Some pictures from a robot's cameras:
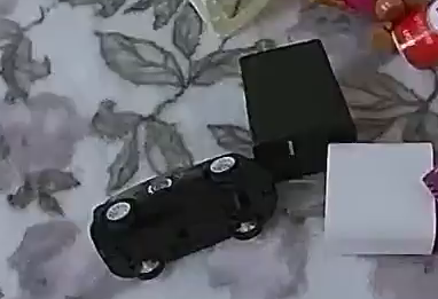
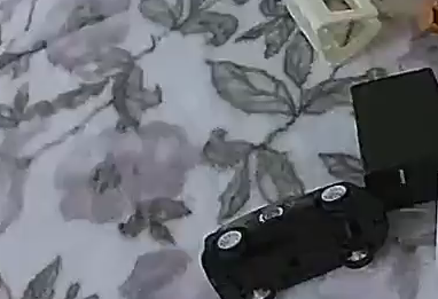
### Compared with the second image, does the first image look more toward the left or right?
right

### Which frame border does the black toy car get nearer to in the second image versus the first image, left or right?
right

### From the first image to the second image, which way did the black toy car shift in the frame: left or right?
right

